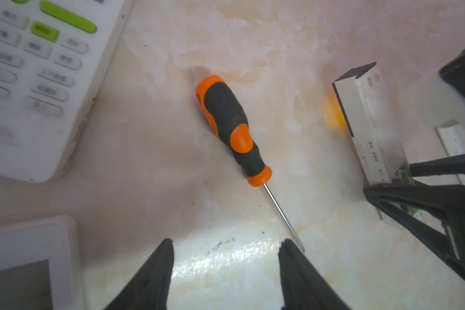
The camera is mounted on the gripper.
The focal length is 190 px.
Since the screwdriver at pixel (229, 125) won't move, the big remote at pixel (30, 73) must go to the right in the image to meet it.
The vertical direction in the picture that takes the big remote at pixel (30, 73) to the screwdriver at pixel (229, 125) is down.
